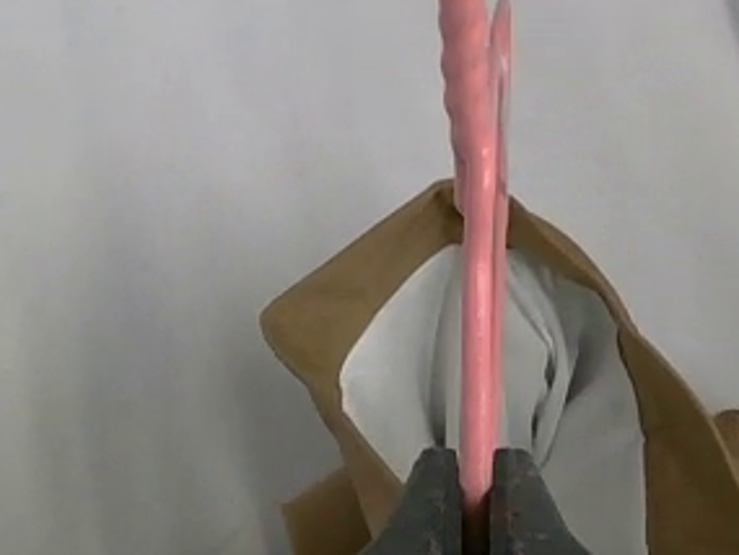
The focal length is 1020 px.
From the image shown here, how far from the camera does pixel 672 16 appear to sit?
2.032 feet

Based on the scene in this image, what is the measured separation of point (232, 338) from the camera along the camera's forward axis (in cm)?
49.5

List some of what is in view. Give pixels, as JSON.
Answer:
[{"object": "salmon-pink hanger", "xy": [473, 107]}]

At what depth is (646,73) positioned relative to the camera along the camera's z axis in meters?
0.599

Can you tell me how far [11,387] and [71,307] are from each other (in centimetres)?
4.5

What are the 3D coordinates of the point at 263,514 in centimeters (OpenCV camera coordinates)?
(-4.9, 10.8, 46.6)

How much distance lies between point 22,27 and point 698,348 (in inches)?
15.25

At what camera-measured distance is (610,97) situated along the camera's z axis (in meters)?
0.588

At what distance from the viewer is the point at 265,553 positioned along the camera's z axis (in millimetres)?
459

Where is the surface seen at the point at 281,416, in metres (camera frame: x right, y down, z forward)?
(-0.042, 0.065, 0.484)

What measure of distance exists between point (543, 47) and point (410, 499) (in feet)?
1.685

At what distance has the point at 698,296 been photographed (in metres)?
0.546

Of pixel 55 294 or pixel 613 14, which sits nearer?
pixel 55 294

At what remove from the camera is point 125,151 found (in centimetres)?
52.0

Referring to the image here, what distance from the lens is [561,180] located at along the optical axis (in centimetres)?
55.9

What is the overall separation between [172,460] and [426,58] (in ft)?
0.855
